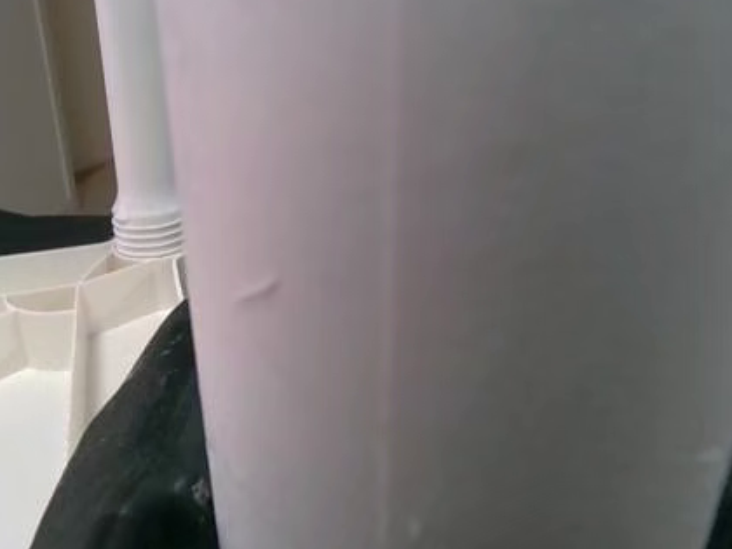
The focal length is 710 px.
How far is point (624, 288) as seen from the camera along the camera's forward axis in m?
0.054

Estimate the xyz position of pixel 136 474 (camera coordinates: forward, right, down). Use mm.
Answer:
(60, -19, 17)

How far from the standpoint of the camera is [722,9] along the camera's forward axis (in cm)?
4.7

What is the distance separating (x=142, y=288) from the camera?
1.175 feet

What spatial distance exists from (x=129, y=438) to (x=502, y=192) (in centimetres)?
3.9

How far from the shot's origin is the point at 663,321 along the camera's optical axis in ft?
0.185

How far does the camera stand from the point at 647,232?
53 mm

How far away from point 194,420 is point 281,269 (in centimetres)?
1.9

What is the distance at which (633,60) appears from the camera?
4.7cm

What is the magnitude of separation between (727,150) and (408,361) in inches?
1.11

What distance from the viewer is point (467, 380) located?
0.056m

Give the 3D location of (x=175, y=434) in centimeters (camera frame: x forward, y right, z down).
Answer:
(6.3, -1.7, 1.4)

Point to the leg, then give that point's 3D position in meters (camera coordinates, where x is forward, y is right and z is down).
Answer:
[481, 220], at (0.050, 0.008, -0.004)

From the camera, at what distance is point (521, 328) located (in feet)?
0.179
